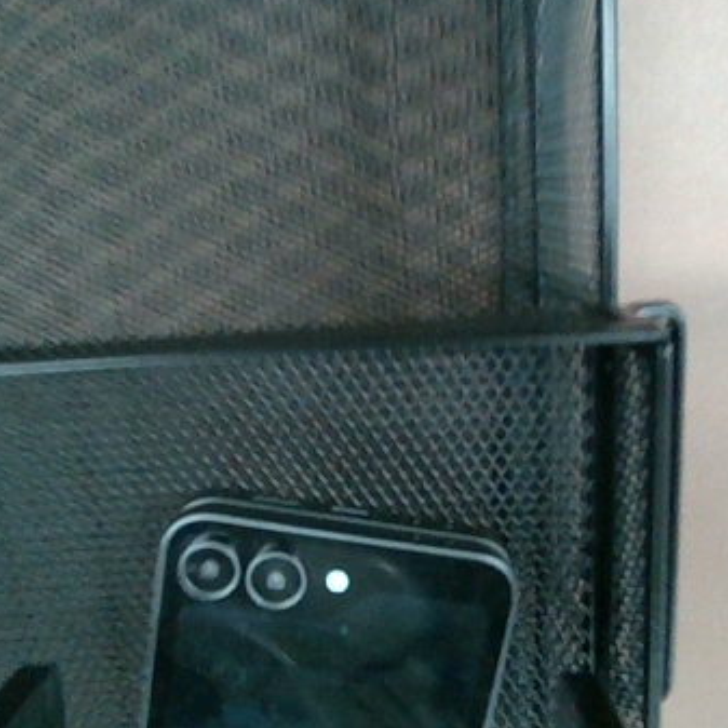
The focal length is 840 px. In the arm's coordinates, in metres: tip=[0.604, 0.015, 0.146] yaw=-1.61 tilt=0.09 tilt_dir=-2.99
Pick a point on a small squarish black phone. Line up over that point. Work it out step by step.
Small squarish black phone: pixel (327, 720)
Spot straight below the gripper: (320, 647)
Offset right in the image ≈ 0.002 m
Offset up in the image ≈ -0.018 m
Image right, in the arm's axes = (cos(yaw), sin(yaw)) = (cos(-1.61), sin(-1.61)) = (-0.039, -0.999)
Image up, in the arm's axes = (-sin(yaw), cos(yaw)) = (0.999, -0.039)
Move = offset right × image right + offset up × image up = 0.002 × (-0.039, -0.999) + (-0.018) × (0.999, -0.039) = (-0.018, -0.001) m
Target = tip + move = (0.604, 0.015) + (-0.018, -0.001) = (0.586, 0.014) m
Distance to move = √((-0.018)² + (-0.001)²) = 0.018 m
Lined up before the move (within 0.02 m)? 0.018 < 0.02, so yes
